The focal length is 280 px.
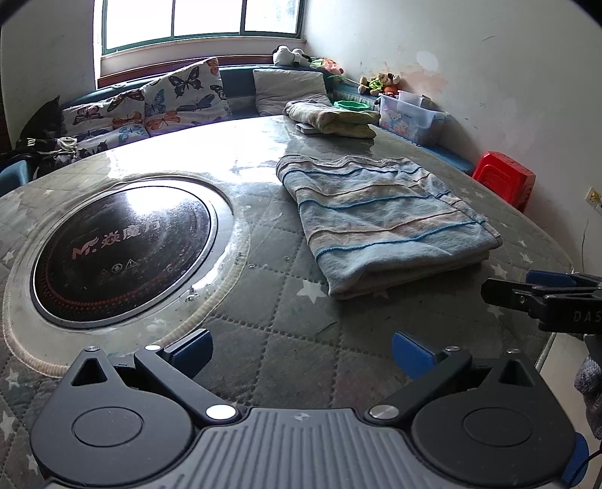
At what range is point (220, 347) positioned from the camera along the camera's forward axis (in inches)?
7.27

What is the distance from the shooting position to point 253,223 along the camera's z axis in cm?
29.0

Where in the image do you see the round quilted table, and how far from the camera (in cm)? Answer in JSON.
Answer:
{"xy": [286, 308], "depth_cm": 21.6}

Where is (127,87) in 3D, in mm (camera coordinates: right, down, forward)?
(-1166, -1176, 1301)

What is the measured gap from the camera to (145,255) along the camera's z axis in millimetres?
246

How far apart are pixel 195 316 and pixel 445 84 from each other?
2060 millimetres

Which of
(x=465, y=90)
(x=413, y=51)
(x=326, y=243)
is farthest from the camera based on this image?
(x=413, y=51)

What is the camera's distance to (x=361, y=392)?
16.9cm

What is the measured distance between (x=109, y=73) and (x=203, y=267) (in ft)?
8.590

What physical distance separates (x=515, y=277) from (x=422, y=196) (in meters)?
0.155

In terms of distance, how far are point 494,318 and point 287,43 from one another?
10.333 ft

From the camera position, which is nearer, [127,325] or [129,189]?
[127,325]

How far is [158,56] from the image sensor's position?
171.1cm

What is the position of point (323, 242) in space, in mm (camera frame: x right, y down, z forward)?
(16, -18, 236)

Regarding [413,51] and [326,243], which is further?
[413,51]

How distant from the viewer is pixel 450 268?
251 millimetres

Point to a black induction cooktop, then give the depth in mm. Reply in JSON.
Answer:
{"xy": [120, 248], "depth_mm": 251}

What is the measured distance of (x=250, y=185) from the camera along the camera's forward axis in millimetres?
349

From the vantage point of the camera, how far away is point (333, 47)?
2.092 meters
